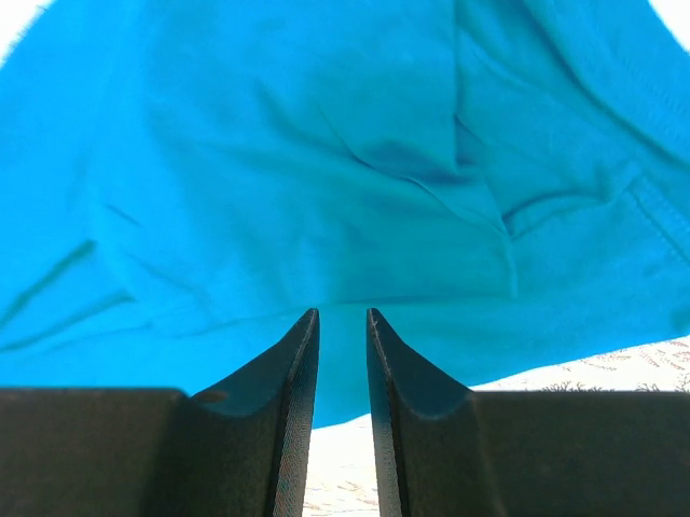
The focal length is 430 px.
Which is nearer to the camera, would you say: the surface at (469,235) or the surface at (534,53)?
[A] the surface at (469,235)
[B] the surface at (534,53)
[B] the surface at (534,53)
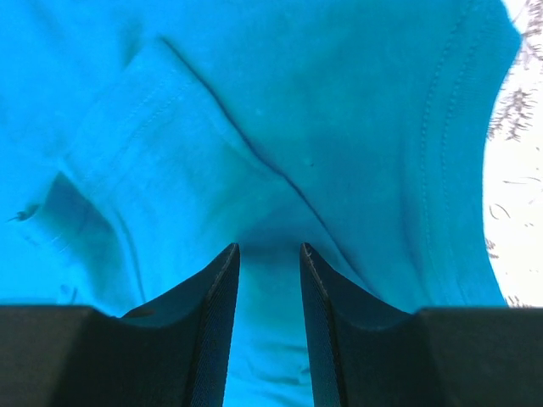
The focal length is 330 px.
Which is nearer to the camera, would you say: the surface at (444,64) or the surface at (238,119)?
[A] the surface at (444,64)
[B] the surface at (238,119)
[A] the surface at (444,64)
